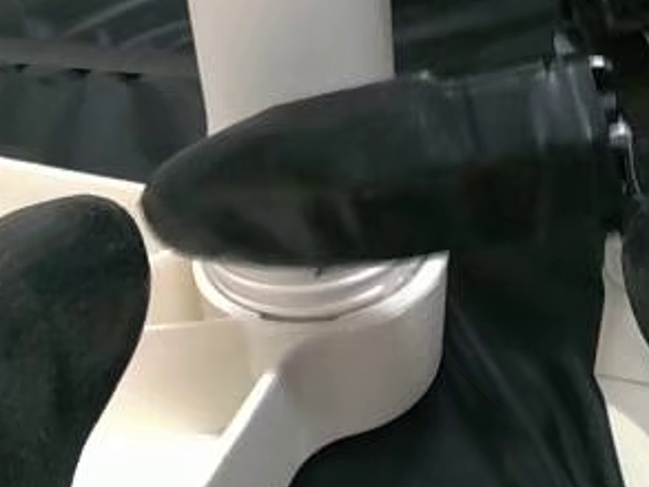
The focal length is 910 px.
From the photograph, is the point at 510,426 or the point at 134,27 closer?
the point at 510,426

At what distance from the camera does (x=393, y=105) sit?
120 mm

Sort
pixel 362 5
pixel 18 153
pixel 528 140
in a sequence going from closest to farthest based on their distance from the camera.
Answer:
1. pixel 528 140
2. pixel 362 5
3. pixel 18 153

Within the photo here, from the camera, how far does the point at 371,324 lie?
0.564 feet

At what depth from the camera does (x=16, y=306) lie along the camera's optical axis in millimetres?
74

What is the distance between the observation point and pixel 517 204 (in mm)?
119

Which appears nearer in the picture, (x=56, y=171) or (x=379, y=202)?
(x=379, y=202)

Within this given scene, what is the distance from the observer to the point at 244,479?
16.5cm

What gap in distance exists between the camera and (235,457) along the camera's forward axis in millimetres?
161

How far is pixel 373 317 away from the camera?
0.172 meters

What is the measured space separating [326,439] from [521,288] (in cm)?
6.3

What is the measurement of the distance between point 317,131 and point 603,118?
38 millimetres

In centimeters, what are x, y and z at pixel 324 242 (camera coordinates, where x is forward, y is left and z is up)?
(12.6, 0.0, 0.0)

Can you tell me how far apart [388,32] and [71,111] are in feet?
0.569

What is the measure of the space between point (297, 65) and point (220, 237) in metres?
0.035

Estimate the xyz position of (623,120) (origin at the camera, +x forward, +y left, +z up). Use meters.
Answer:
(0.122, -0.040, 0.017)

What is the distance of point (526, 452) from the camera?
181 millimetres
